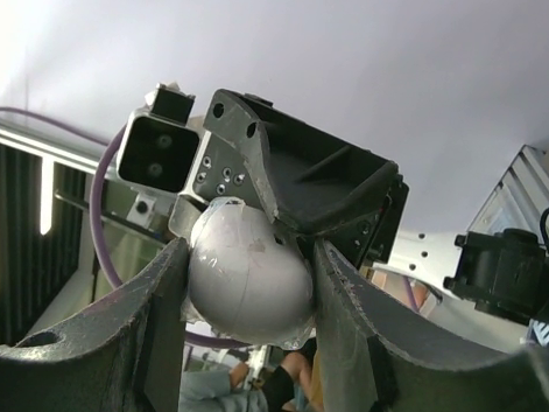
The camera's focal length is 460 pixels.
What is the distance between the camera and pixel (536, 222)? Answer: 631 millimetres.
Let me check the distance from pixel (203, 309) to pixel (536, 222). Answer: 629 millimetres.
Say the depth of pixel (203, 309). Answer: 130 millimetres.
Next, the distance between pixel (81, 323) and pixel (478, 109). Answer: 723 millimetres.
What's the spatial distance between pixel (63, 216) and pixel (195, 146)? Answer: 4224 millimetres.
